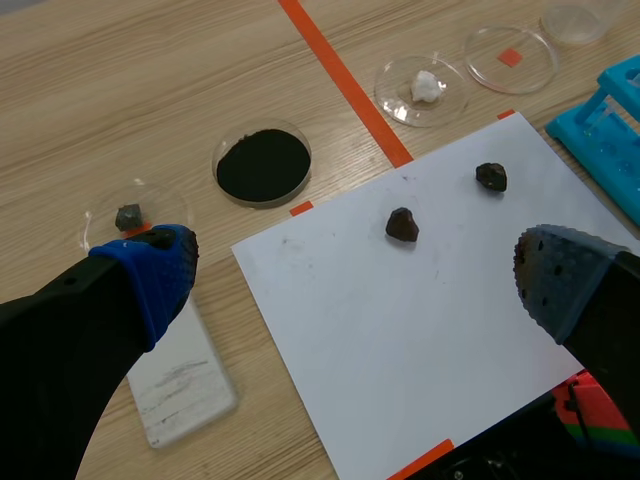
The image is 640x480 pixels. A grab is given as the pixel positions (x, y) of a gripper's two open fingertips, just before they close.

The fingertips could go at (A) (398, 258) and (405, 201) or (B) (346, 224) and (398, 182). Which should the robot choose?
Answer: A

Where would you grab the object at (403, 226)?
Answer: [[375, 218], [430, 238]]

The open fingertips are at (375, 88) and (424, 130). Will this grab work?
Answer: No

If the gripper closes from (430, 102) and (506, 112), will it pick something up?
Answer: No

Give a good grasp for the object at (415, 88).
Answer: [[399, 85], [450, 97]]

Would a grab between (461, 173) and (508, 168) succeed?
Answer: Yes

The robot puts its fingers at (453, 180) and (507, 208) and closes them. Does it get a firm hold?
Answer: No

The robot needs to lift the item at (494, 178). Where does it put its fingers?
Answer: [[463, 167], [515, 196]]

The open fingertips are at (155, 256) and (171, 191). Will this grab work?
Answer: No

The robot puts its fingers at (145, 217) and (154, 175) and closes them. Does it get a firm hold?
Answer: No

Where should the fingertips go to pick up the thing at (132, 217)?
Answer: [[113, 219], [156, 221]]

